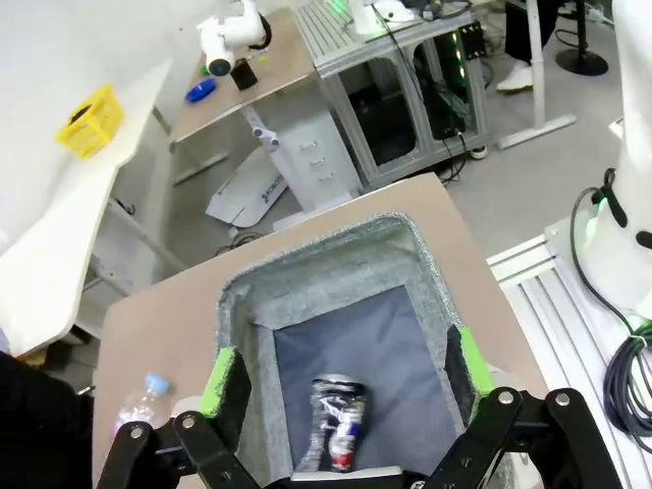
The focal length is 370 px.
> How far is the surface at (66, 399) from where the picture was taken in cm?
~47.9 cm
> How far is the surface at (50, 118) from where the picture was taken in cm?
~155.8 cm
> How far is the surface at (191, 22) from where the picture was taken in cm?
~229.6 cm
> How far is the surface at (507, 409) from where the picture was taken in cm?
~8.6 cm
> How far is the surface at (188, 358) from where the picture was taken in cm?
~45.3 cm
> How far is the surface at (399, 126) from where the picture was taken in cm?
~162.3 cm
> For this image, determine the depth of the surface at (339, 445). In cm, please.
~30.0 cm
